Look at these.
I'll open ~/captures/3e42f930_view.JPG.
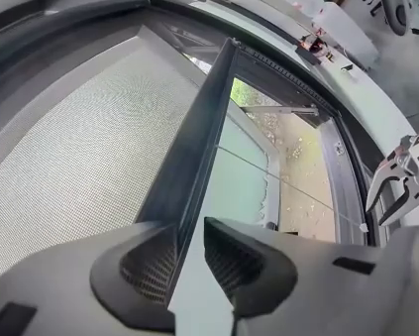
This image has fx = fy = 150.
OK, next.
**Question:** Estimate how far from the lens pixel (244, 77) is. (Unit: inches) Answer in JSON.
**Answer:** {"result_in": 18.5}

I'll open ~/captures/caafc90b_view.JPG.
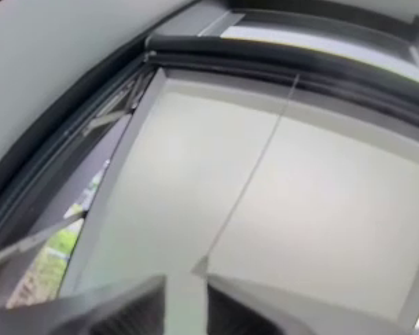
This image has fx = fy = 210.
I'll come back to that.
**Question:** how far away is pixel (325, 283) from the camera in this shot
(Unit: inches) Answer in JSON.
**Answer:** {"result_in": 14.2}

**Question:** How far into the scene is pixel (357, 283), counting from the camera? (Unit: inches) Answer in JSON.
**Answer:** {"result_in": 13.5}

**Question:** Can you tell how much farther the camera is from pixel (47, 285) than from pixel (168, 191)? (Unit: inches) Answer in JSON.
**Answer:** {"result_in": 35.4}

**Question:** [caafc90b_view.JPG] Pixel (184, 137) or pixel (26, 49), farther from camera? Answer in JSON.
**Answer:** {"result": "pixel (184, 137)"}

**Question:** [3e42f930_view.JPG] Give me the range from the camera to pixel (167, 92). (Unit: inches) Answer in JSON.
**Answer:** {"result_in": 15.3}

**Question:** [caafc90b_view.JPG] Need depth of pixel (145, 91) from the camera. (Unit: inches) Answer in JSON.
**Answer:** {"result_in": 21.8}

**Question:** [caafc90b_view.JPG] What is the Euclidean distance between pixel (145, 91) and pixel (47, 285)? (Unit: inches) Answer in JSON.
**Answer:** {"result_in": 81.0}

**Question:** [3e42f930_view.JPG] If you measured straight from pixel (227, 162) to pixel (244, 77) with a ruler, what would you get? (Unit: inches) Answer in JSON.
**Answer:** {"result_in": 12.0}

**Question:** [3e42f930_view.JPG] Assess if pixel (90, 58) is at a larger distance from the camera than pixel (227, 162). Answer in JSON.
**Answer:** {"result": false}

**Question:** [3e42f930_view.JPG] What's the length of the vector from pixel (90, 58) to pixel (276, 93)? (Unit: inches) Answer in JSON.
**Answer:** {"result_in": 23.2}

